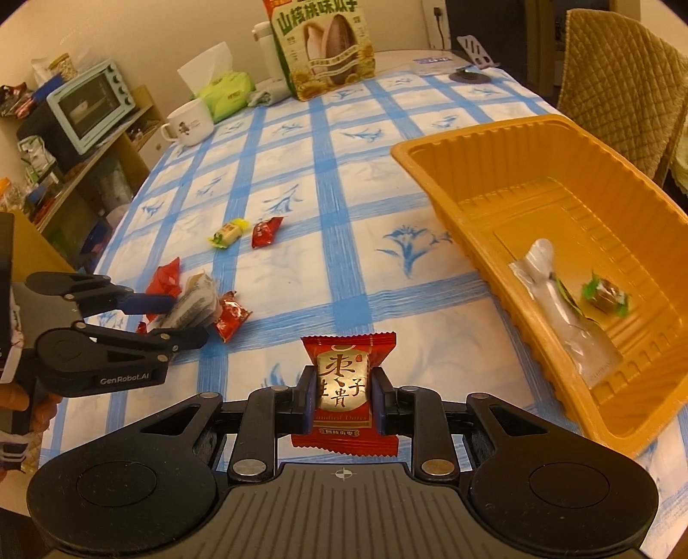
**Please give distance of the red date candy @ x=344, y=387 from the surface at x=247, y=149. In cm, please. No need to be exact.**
46 centimetres

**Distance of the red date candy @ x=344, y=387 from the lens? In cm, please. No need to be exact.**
13 centimetres

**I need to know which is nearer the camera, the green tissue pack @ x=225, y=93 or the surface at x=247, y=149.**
the surface at x=247, y=149

